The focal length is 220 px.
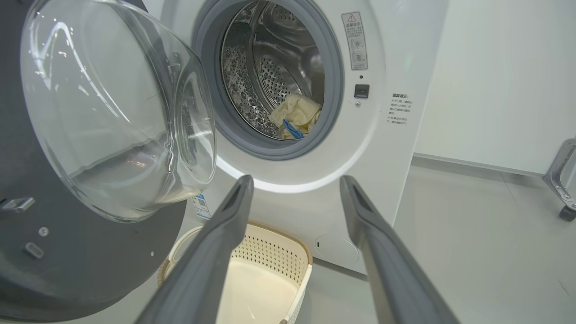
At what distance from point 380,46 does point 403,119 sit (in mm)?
108

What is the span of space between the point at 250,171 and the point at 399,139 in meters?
0.329

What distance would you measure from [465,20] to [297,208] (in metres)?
0.791

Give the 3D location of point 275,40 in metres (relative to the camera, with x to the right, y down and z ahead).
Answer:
(-0.044, -0.485, 0.738)

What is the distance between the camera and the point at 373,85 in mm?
333

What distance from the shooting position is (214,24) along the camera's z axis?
39.9 centimetres

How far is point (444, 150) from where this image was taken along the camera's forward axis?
862 mm

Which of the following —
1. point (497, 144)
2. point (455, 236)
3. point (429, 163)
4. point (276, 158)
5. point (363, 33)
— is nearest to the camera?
point (363, 33)

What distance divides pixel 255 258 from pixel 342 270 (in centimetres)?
23.4

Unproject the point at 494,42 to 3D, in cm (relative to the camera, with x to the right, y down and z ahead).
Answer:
(64.7, -43.7, 63.6)

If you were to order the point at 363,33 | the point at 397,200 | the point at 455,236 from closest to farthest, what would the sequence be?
the point at 363,33 < the point at 397,200 < the point at 455,236

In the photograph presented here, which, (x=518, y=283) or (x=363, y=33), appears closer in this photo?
(x=363, y=33)

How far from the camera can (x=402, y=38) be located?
0.912 ft

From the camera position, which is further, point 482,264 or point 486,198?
point 486,198

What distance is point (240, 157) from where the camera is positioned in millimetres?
525

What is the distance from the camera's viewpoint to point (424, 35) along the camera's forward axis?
0.874 feet

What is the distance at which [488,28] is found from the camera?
626 mm

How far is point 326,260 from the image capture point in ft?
1.878

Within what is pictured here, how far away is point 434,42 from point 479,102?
2.230 ft

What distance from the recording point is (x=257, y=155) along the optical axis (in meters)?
0.495

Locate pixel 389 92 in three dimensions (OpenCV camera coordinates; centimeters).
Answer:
(14.9, -13.0, 31.5)

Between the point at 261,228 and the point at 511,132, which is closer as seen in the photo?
the point at 261,228

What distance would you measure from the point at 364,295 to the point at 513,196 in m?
0.740
